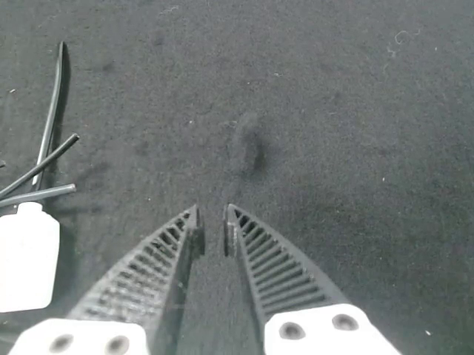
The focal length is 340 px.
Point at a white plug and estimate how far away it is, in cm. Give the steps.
Position in the image: (28, 232)
Endpoints: (29, 202), (29, 309)
Size in the image = 309 - 202 = 107 px
True size ≈ 6.0 cm
Distance = focal length · true size / size in the image = 340 · 6.0 / 107 = 19.1 cm
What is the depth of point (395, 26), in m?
0.23
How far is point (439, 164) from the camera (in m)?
0.20
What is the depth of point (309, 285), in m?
0.09
